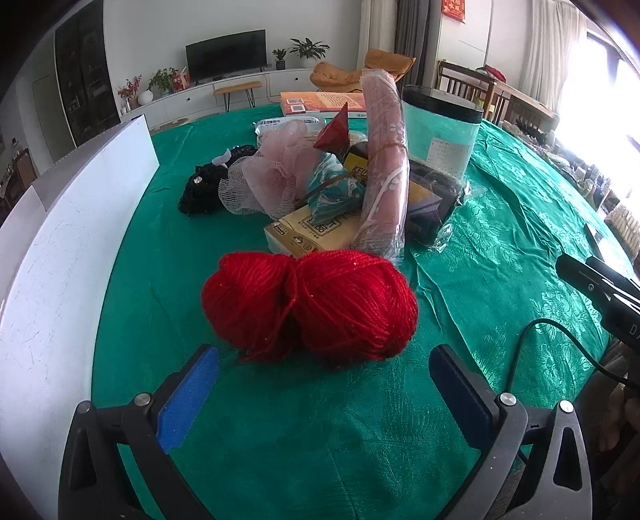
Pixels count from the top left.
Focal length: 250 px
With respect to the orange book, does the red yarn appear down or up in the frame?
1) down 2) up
1
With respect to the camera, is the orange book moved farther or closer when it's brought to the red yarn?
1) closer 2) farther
1
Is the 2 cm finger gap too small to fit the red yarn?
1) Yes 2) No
1
